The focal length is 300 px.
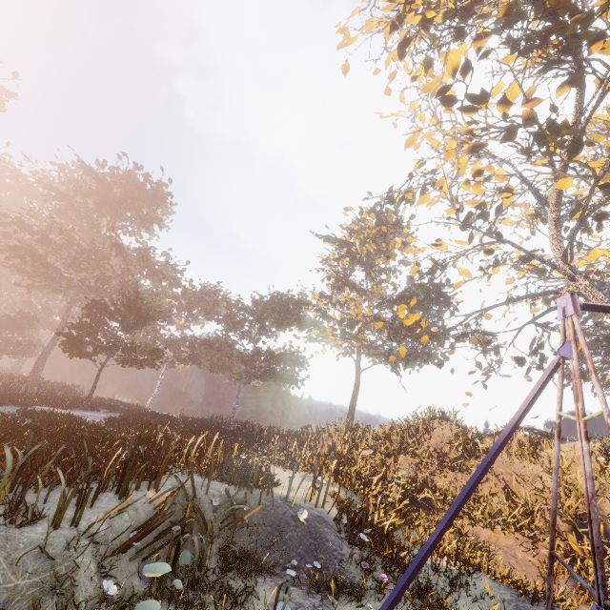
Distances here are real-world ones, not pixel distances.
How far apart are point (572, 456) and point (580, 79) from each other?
1759 cm

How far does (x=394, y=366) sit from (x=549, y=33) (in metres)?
17.8

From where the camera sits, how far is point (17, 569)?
4.02 meters

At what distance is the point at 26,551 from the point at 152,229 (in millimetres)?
39550

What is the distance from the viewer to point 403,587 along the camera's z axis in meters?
4.25

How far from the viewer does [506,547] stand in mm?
11461

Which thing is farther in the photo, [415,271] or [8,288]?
[8,288]

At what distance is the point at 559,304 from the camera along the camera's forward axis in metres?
5.57

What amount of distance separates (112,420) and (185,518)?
44.2 ft

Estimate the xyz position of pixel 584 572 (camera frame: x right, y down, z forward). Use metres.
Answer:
(9.02, 8.62, 9.84)

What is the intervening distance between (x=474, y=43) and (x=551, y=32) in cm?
305

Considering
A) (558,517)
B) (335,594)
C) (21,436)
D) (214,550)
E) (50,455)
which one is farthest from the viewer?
(558,517)

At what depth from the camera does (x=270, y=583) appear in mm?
6516

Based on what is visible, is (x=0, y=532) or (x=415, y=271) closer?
(x=0, y=532)

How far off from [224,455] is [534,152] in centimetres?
1860

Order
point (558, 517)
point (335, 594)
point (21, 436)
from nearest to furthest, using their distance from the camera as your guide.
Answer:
1. point (335, 594)
2. point (21, 436)
3. point (558, 517)

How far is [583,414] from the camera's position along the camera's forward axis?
186 inches

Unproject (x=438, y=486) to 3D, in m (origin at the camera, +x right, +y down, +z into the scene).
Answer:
(6.85, 9.28, 15.59)

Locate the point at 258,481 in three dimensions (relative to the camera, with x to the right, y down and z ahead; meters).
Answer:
(-1.45, 5.56, 9.59)

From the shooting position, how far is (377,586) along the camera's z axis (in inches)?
279

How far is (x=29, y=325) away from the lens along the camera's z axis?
36.2m

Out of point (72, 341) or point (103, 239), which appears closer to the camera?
point (72, 341)

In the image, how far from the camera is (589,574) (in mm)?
9477
